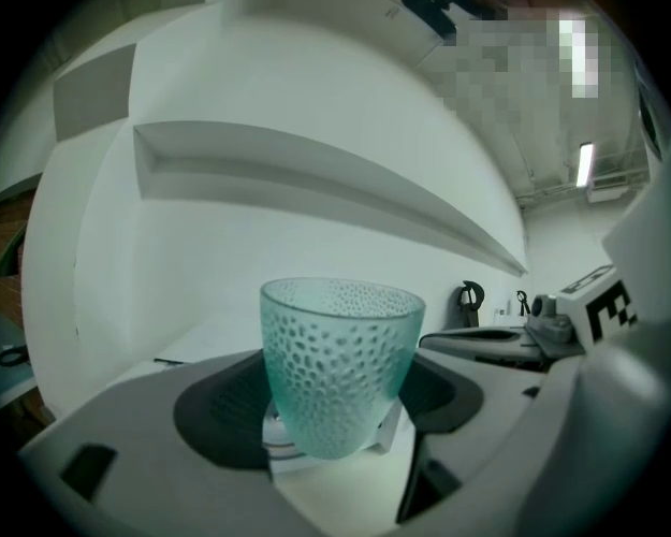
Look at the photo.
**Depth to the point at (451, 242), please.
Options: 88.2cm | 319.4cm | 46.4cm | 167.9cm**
88.2cm

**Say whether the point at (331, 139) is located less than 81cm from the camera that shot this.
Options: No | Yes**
Yes

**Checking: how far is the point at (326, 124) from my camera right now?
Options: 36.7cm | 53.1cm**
36.7cm

